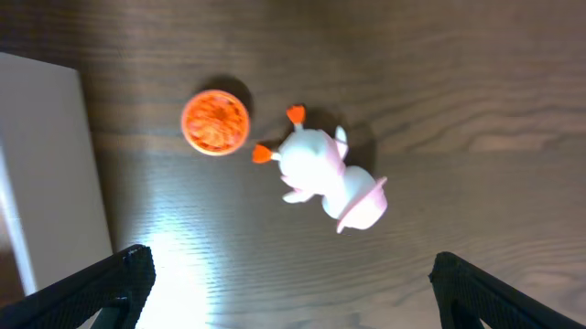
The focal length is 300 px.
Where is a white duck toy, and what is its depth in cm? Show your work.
Location: (309, 155)
Opposite edges: (287, 138), (373, 224)
Apparent size = √((373 - 287)² + (224 - 138)²) = 122 px
Actual size ≈ 10.2 cm
Distance = focal length · actual size / apparent size = 300 · 10.2 / 122 = 25.1 cm
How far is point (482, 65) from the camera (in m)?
0.302
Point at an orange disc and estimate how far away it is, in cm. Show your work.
Location: (214, 118)
Opposite edges: (191, 99), (239, 147)
Apparent size = √((239 - 191)² + (147 - 99)²) = 68 px
Actual size ≈ 5.2 cm
Distance = focal length · actual size / apparent size = 300 · 5.2 / 68 = 22.9 cm
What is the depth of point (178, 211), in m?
0.266
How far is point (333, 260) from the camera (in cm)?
30.9
